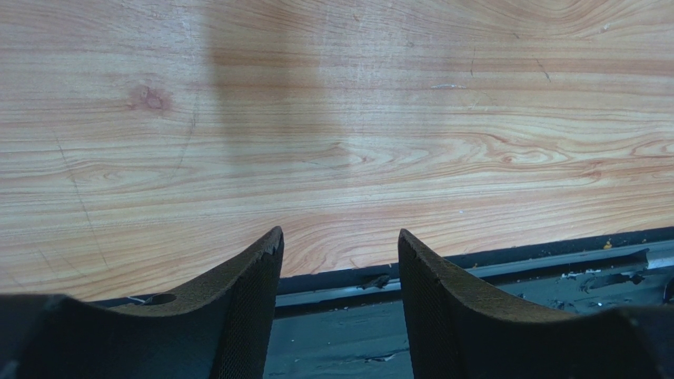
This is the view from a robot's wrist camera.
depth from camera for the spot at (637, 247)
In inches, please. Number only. 11.5
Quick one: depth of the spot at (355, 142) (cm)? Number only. 17.2
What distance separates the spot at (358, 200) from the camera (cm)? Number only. 19.3
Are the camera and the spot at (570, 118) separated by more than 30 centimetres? No
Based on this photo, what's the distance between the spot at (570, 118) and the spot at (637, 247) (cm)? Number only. 18.5
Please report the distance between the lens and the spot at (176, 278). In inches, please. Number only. 7.7
